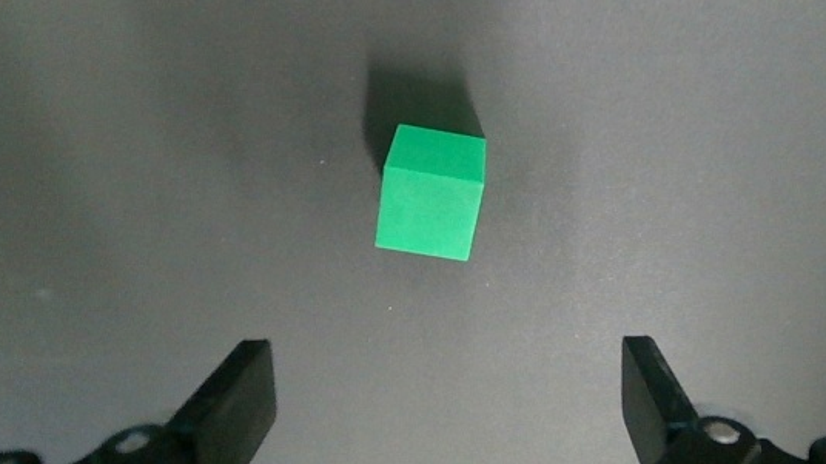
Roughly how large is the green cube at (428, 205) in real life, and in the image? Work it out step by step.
Real size ≈ 4.6 cm
Endpoints: (421, 254), (441, 132)
Size in the image = √((441 − 421)² + (254 − 132)²) = 124 px
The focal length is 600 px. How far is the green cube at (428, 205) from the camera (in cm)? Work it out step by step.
Distance = focal length × real size / size in the image = 600 × 4.6 / 124 = 22.3 cm
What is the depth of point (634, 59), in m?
0.21
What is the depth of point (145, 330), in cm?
27.9
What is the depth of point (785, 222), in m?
0.25
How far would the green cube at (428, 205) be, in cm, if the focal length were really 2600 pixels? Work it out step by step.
Distance = focal length × real size / size in the image = 2600 × 4.6 / 124 = 96.5 cm
